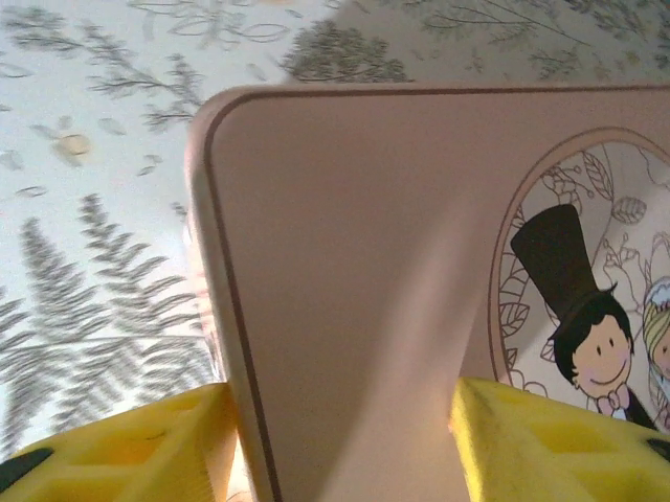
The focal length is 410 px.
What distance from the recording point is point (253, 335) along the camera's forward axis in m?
0.082

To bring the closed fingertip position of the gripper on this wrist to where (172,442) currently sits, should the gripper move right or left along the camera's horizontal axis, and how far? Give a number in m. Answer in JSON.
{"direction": "left", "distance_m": 0.029}

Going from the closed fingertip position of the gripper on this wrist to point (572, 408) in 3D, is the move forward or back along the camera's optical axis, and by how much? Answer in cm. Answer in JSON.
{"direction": "back", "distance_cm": 2.0}

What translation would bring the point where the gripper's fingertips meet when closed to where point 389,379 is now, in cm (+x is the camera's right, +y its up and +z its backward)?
(1.0, 0.5, -0.1)

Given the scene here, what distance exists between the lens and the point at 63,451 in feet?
0.211

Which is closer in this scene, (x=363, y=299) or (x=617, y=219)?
(x=363, y=299)

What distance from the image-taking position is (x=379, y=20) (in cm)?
20.7

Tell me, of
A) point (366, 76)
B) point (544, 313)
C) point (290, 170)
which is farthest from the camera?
point (366, 76)

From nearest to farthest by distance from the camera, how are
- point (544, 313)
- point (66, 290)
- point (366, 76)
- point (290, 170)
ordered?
1. point (290, 170)
2. point (544, 313)
3. point (66, 290)
4. point (366, 76)

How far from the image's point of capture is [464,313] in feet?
0.342

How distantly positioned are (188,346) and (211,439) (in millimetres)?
81

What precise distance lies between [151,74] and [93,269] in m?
0.079

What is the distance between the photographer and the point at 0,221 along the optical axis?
134 mm

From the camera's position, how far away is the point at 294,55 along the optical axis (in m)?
0.185

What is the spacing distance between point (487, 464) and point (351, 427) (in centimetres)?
2.9

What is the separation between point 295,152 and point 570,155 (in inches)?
3.35

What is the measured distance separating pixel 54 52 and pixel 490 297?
0.171 meters

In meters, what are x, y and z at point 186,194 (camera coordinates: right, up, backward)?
(-0.059, 0.023, -0.159)

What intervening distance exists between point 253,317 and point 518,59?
0.794 feet

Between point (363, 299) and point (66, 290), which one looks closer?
point (363, 299)

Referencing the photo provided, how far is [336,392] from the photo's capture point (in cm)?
8.9

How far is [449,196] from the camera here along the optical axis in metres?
0.104

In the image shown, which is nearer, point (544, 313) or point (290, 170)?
point (290, 170)

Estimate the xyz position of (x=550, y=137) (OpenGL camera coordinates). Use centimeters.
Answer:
(6.2, 3.3, -11.8)

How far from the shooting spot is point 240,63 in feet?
0.572

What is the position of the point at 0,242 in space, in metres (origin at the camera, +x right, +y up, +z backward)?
(-0.112, 0.003, -0.133)

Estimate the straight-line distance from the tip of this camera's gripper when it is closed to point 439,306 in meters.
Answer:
0.032
